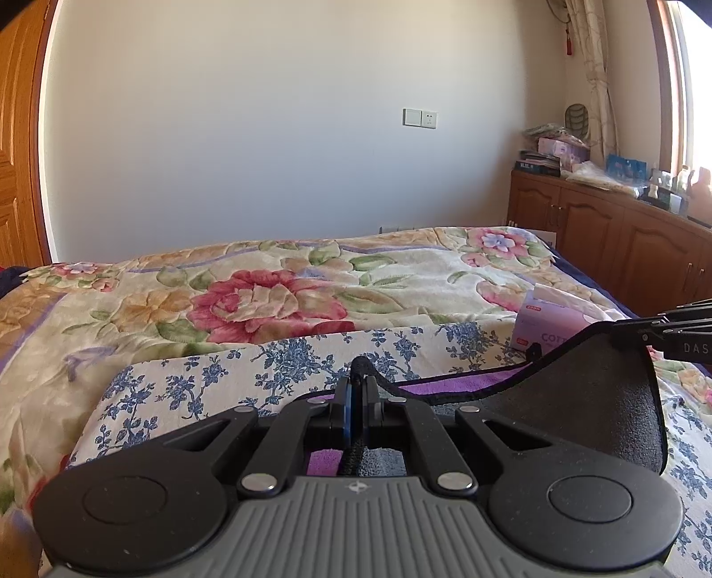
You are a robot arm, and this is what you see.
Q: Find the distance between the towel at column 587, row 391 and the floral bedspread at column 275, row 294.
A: 50.1 centimeters
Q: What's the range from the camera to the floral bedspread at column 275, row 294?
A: 57.5 centimeters
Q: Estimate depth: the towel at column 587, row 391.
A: 19.9 centimeters
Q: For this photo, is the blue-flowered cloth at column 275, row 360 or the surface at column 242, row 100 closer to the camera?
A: the blue-flowered cloth at column 275, row 360
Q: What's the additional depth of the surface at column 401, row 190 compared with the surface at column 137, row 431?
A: 130.6 centimeters
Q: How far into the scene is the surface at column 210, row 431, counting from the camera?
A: 8.0 centimeters
